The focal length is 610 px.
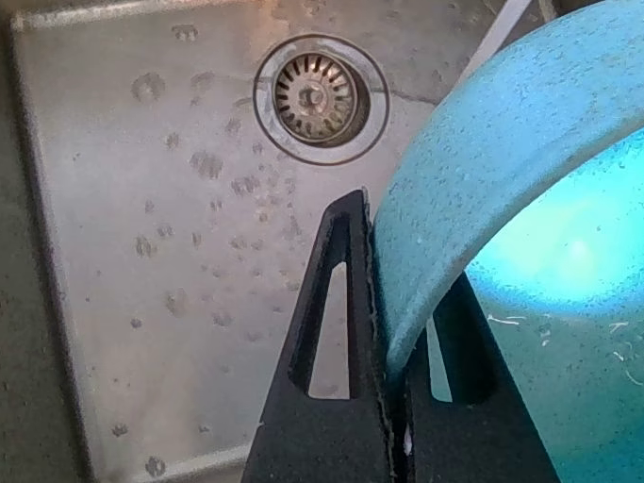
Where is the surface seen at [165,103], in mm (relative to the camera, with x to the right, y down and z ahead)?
(-130, -115, 509)

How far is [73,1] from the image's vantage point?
49.8 centimetres

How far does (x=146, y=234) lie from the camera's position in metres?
0.487

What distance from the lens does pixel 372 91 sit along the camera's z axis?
54.2 cm

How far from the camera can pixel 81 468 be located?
43.6cm

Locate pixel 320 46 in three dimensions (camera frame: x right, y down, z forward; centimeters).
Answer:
(-0.1, -17.2, 54.2)

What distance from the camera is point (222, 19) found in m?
0.533

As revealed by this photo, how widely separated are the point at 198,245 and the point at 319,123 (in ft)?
0.485

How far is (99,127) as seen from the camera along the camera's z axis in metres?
0.496

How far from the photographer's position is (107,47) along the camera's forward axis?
50.9 centimetres

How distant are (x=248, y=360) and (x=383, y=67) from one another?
0.923ft

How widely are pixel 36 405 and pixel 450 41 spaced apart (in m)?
0.450

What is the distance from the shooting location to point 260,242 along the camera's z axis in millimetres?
500

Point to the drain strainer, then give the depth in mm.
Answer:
(320, 95), 534 mm

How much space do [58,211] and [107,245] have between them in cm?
4.6
